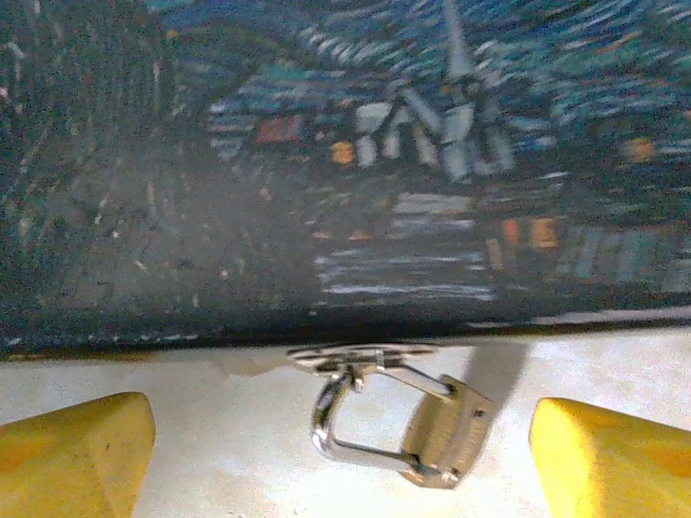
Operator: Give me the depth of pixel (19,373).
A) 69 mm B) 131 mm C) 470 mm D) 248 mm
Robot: B
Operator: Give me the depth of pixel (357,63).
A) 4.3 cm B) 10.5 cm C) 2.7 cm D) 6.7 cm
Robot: D
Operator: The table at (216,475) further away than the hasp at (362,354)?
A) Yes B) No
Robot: A
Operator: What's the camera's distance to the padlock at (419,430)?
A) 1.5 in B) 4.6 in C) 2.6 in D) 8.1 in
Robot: B
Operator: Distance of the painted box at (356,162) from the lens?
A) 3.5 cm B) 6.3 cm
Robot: B
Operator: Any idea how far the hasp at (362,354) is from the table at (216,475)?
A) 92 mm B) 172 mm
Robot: A
